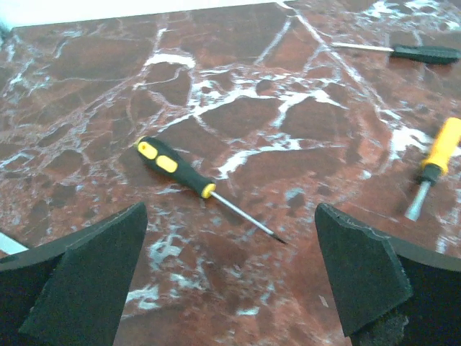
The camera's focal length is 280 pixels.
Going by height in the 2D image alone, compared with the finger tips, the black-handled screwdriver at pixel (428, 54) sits higher.
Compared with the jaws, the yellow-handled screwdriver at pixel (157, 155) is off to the left.
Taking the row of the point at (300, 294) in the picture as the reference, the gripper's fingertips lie above it.
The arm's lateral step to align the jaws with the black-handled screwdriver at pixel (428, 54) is 23.8 cm to the right.
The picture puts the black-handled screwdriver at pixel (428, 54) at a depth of 32.8 cm.
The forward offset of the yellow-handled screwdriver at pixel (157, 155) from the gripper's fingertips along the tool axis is 8.8 cm.
